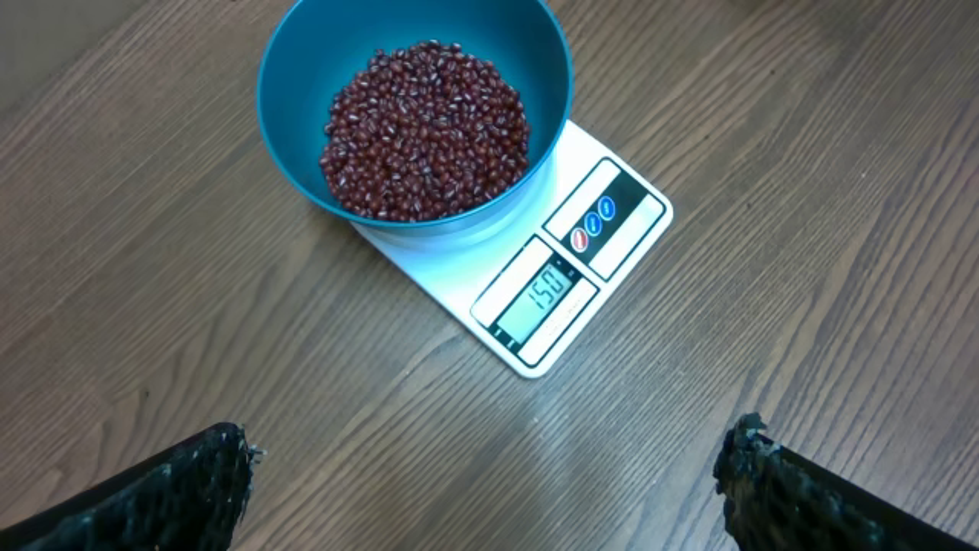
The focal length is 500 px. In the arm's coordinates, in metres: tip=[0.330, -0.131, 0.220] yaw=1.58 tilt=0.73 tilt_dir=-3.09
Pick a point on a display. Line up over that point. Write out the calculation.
Display: pixel (548, 288)
Going straight down, the gripper lands at: (504, 428)
Offset right in the picture ≈ 0.029 m
Offset up in the picture ≈ 0.086 m
Picture right, in the arm's axes = (cos(yaw), sin(yaw)) = (cos(1.58), sin(1.58)) = (-0.009, 1.000)
Picture up, in the arm's axes = (-sin(yaw), cos(yaw)) = (-1.000, -0.009)
Move = offset right × picture right + offset up × picture up = 0.029 × (-0.009, 1.000) + 0.086 × (-1.000, -0.009) = (-0.086, 0.028) m
Goal = tip + move = (0.330, -0.131) + (-0.086, 0.028) = (0.244, -0.103) m
Length of the move = √((-0.086)² + 0.028²) = 0.090 m
Lined up already (within 0.02 m)? 0.090 ≥ 0.02, so no
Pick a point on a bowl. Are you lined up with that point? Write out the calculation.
Bowl: pixel (331, 32)
Going straight down, the gripper lands at: (504, 428)
Offset right in the picture ≈ -0.102 m
Offset up in the picture ≈ 0.228 m
Picture right, in the arm's axes = (cos(yaw), sin(yaw)) = (cos(1.58), sin(1.58)) = (-0.009, 1.000)
Picture up, in the arm's axes = (-sin(yaw), cos(yaw)) = (-1.000, -0.009)
Move = offset right × picture right + offset up × picture up = -0.102 × (-0.009, 1.000) + 0.228 × (-1.000, -0.009) = (-0.227, -0.104) m
Goal = tip + move = (0.330, -0.131) + (-0.227, -0.104) = (0.103, -0.235) m
Length of the move = √((-0.227)² + (-0.104)²) = 0.250 m
Lined up (within 0.02 m)? 0.250 ≥ 0.02, so no
